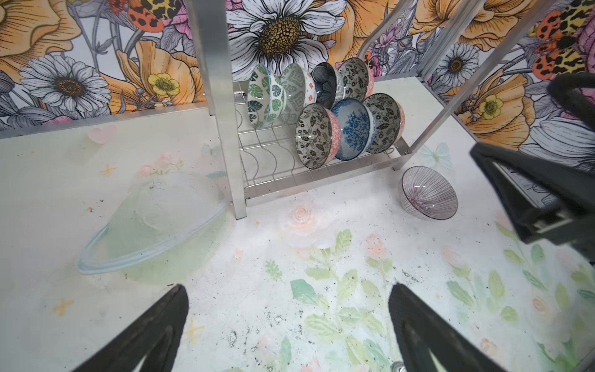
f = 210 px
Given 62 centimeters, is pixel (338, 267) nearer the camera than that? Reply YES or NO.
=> YES
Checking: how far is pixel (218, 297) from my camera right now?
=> Approximately 32.9 centimeters
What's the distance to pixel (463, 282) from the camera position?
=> Approximately 39.2 centimeters
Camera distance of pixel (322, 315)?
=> Approximately 33.6 centimeters
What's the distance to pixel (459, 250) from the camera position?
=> Approximately 42.4 centimeters
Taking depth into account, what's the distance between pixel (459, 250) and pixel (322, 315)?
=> Approximately 31.3 centimeters
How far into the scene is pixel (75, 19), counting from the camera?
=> Approximately 34.9 centimeters
